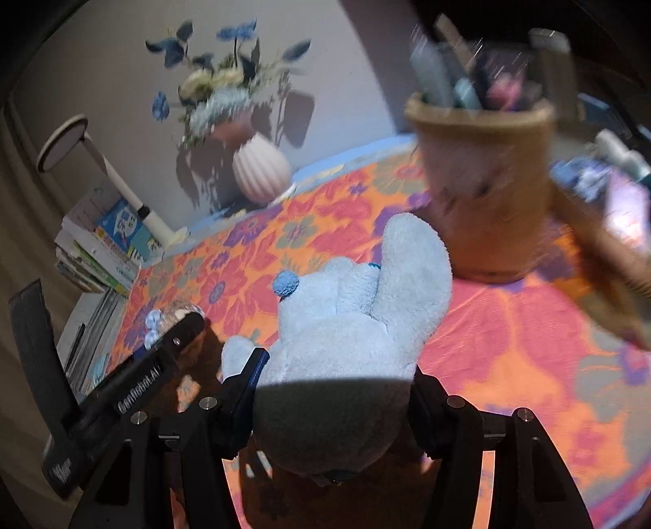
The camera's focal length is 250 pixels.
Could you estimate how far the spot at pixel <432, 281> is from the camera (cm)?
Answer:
~8.6 cm
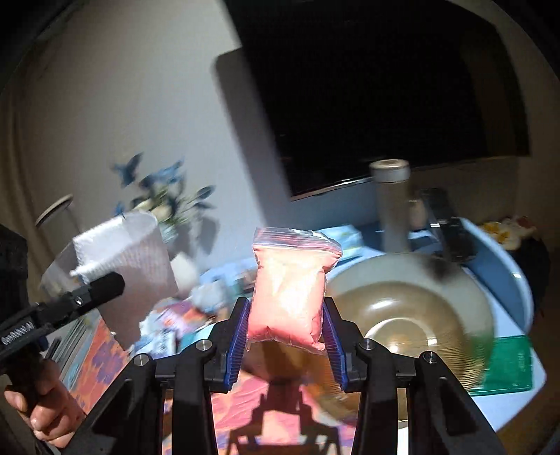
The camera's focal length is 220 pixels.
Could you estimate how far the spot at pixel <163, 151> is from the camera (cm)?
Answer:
~46.4 cm
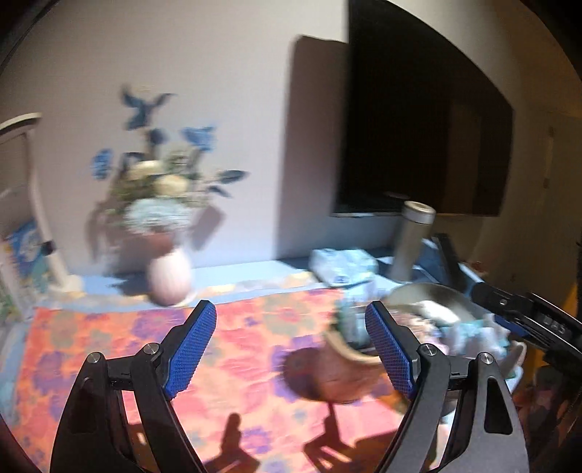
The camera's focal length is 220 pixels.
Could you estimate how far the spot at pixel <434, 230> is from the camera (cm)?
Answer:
~72.7 cm
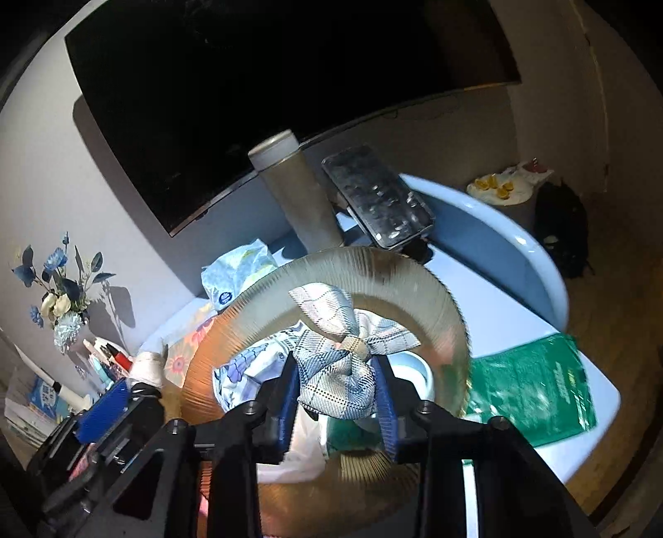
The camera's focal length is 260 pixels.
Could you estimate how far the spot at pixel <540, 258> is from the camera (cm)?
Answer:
~17.8 cm
